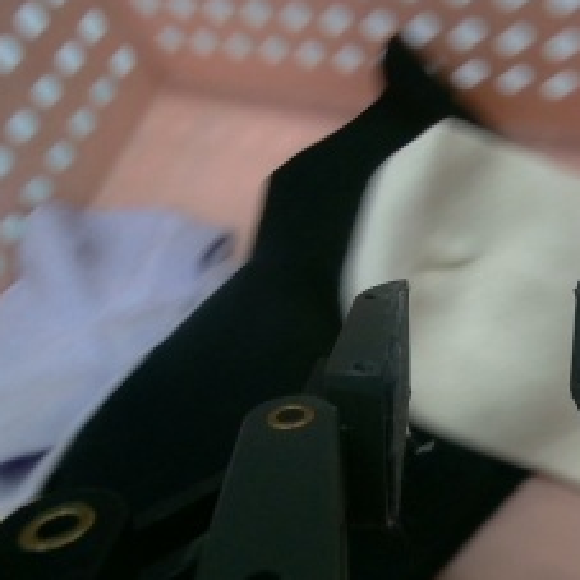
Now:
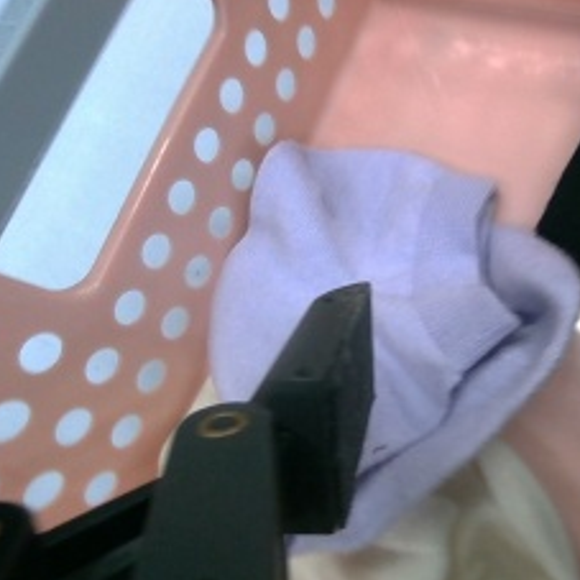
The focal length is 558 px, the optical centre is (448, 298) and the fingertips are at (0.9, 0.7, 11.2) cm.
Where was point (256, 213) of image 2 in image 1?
[24, 261]
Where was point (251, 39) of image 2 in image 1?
[16, 119]
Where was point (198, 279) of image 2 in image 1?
out of view
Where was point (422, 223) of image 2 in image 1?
[160, 262]
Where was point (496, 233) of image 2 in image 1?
[221, 267]
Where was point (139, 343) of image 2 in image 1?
out of view
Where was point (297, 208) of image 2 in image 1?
[56, 255]
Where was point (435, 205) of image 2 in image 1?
[173, 248]
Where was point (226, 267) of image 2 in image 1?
out of view
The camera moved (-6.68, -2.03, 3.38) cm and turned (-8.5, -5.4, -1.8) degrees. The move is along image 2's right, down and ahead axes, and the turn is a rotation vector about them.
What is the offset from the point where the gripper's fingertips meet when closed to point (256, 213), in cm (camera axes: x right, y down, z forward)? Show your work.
In image 1: (24, 261)
Lens distortion: small
Corrected for the turn = (24, 261) rotated by (8.5, 5.4, 1.8) degrees = (96, 169)
Shift in x = 96 - 256 = -160 px
Pixels from centre = 96 - 448 = -352 px
Depth = (focal length * move right - pixels from centre * move ahead) / shift = (558 * (-6.68) - (-352) * 3.38) / (-160) = (-3727.44 - (-1189.76)) / (-160) = -2537.68 / (-160) = 15.9 cm
Right of the camera = (x - centre x) * depth / focal length = (256 - 448) * 15.9 / 558 = -5.5 cm
Down from the camera = (y - centre y) * depth / focal length = (213 - 298) * 15.9 / 558 = -2.4 cm
Offset = (right, down, depth) - fingertips = (-5.5, -2.4, 15.9) - (0.9, 0.7, 11.2) = (-6.4, -3.1, 4.7) cm
Between the fingers? no
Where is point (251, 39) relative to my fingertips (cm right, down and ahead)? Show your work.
In image 1: (16, 119)
Lens distortion: small
Corrected for the turn = (16, 119) rotated by (8.5, 5.4, 1.8) degrees = (79, 25)
Shift in x = 79 - 251 = -172 px
Pixels from centre = 79 - 448 = -369 px
Depth = (focal length * move right - pixels from centre * move ahead) / shift = (558 * (-6.68) - (-369) * 3.38) / (-172) = (-3727.44 - (-1247.22)) / (-172) = -2480.22 / (-172) = 14.4 cm
Right of the camera = (x - centre x) * depth / focal length = (251 - 448) * 14.4 / 558 = -5.1 cm
Down from the camera = (y - centre y) * depth / focal length = (39 - 298) * 14.4 / 558 = -6.7 cm
Offset = (right, down, depth) - fingertips = (-5.1, -6.7, 14.4) - (0.9, 0.7, 11.2) = (-6.0, -7.4, 3.2) cm
Between the fingers? no
